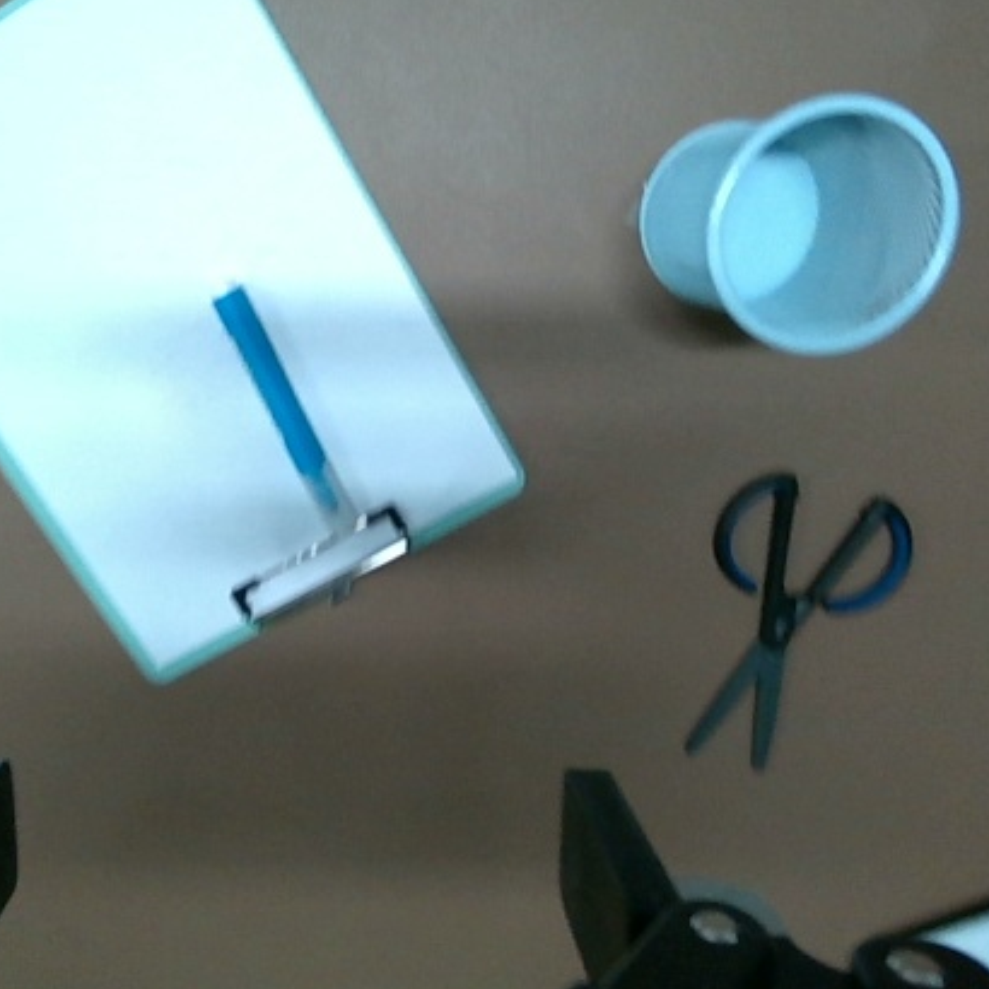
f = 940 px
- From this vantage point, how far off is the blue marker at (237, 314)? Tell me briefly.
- Approximately 42.6 cm.
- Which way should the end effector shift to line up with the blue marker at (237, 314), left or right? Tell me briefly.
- Left.
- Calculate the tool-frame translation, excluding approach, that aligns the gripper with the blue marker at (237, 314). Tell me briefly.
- It's 4.1 cm left and 9.2 cm up.
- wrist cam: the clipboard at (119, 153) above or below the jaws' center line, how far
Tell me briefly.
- 16.4 cm up in the wrist view.
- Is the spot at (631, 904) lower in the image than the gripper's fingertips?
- Yes.
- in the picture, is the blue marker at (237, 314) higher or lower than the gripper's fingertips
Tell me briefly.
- The blue marker at (237, 314) is higher in the picture.
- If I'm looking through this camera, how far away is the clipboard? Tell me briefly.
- 42.2 cm.
